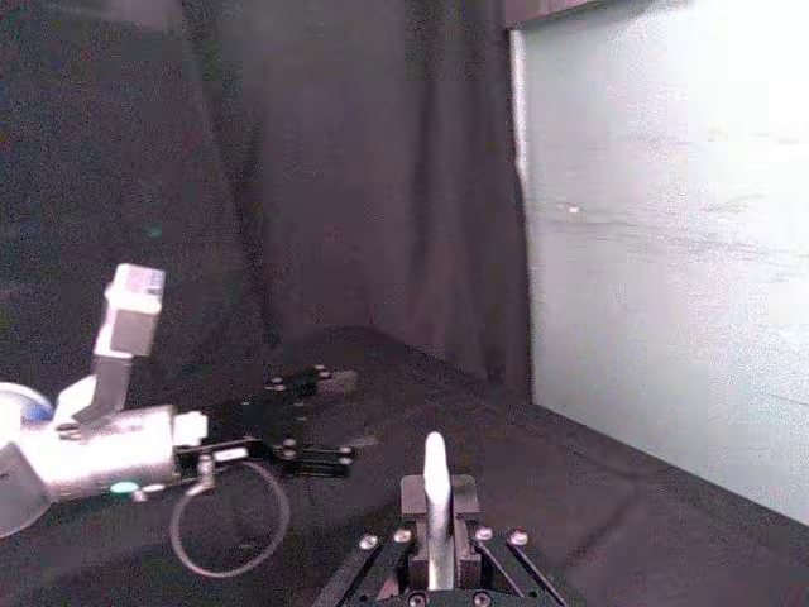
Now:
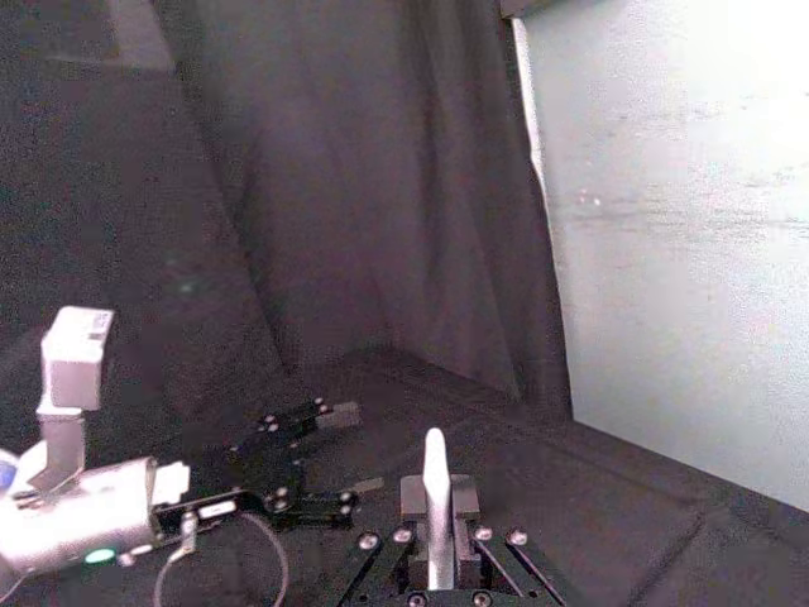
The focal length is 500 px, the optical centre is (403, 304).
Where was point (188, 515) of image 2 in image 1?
[205, 457]
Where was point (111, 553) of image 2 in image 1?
[134, 485]
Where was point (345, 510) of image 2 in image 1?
[345, 461]
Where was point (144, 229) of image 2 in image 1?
[146, 191]
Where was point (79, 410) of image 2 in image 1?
[130, 355]
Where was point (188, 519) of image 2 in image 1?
[206, 460]
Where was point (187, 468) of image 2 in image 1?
[205, 417]
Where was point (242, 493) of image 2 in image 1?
[252, 442]
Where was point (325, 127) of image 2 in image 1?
[329, 110]
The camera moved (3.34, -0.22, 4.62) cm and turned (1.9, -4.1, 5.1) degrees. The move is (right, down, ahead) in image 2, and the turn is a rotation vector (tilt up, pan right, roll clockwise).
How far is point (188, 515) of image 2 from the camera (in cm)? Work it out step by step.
Same point in image 1: (205, 457)
Lens distortion: small
Corrected for the turn = (205, 457) rotated by (-1.9, 4.1, -5.1) degrees = (258, 487)
Disparity in x = 258 - 188 = 70 px
Pixels from centre = 258 - 403 = -145 px
Depth = (focal length * move right - pixels from centre * move ahead) / disparity = (500 * 3.34 - (-145) * 4.62) / 70 = (1670 - (-669.9)) / 70 = 2339.9 / 70 = 33.4 cm
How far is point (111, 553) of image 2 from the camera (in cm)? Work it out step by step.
Same point in image 1: (134, 485)
Lens distortion: small
Corrected for the turn = (134, 485) rotated by (-1.9, 4.1, -5.1) degrees = (193, 519)
Disparity in x = 193 - 111 = 82 px
Pixels from centre = 193 - 403 = -210 px
Depth = (focal length * move right - pixels from centre * move ahead) / disparity = (500 * 3.34 - (-210) * 4.62) / 82 = (1670 - (-970.2)) / 82 = 2640.2 / 82 = 32.2 cm
